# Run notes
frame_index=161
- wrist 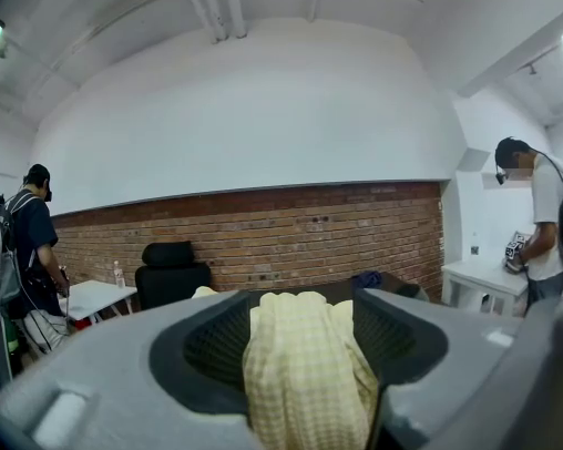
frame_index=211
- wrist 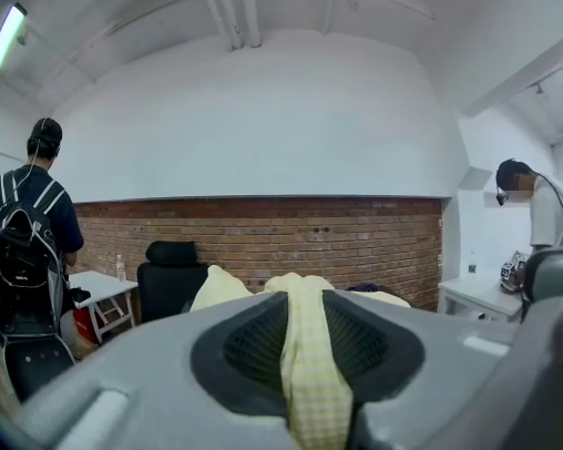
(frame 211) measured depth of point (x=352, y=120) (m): 0.990
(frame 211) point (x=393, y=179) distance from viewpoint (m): 0.980
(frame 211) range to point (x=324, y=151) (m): 1.007
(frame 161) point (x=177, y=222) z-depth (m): 1.151
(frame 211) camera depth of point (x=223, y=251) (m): 1.181
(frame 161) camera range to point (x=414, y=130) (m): 0.914
